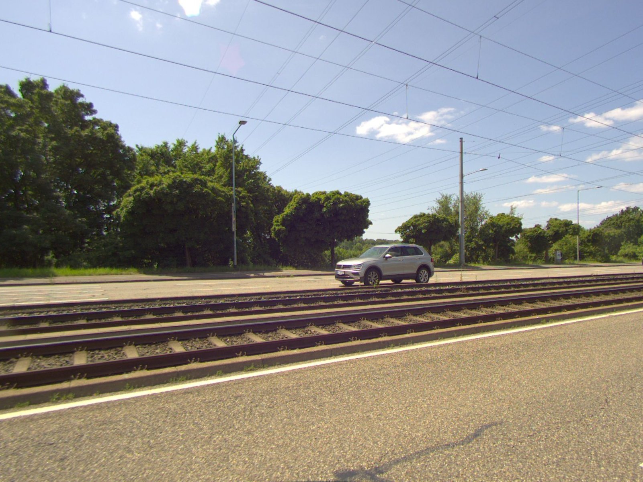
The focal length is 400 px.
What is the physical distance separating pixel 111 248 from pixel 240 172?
19.0 m

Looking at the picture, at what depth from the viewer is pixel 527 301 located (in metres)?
11.6

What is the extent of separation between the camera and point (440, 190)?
42.4 m

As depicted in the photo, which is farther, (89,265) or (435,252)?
(89,265)

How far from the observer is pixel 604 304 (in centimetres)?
944

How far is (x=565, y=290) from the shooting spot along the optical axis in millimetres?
13371

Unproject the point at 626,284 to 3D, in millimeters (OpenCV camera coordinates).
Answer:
(12130, 1679, 15653)

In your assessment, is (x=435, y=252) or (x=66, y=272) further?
(x=66, y=272)

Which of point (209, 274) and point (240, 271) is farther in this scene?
point (240, 271)

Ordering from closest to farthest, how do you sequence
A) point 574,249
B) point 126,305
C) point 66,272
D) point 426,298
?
point 126,305 < point 426,298 < point 66,272 < point 574,249

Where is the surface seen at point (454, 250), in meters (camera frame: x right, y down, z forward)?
(13.62, 0.94, 40.37)

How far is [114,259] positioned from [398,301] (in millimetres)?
20099

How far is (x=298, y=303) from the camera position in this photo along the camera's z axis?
1102cm

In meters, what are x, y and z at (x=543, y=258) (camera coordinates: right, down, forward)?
(24.71, 1.88, 43.88)

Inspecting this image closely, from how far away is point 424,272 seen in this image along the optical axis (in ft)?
54.1

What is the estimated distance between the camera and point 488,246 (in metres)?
43.5

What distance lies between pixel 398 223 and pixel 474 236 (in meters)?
8.99

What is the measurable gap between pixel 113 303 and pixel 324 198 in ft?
61.8

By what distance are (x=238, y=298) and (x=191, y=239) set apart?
1480 cm

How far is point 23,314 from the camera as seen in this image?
8.66 m

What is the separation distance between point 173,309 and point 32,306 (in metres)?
2.97

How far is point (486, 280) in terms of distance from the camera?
16992 millimetres

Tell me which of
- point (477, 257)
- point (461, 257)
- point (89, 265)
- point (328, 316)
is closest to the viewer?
point (328, 316)
